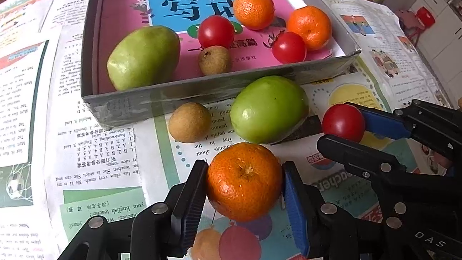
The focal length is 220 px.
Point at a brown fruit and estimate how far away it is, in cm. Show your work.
Pixel: (190, 120)
Edge pixels: (168, 122), (211, 122)
Apparent span = 211 − 168 = 43 px
True span ≈ 2.6 cm
Depth = focal length × true span / apparent span = 220 × 2.6 / 43 = 13.3 cm
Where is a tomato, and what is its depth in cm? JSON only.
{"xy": [290, 49], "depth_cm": 16.8}
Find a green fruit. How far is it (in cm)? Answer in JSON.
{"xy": [145, 59], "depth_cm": 11.0}
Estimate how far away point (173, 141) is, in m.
0.139
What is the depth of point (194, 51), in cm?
16.8
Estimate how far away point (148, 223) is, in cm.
6.7
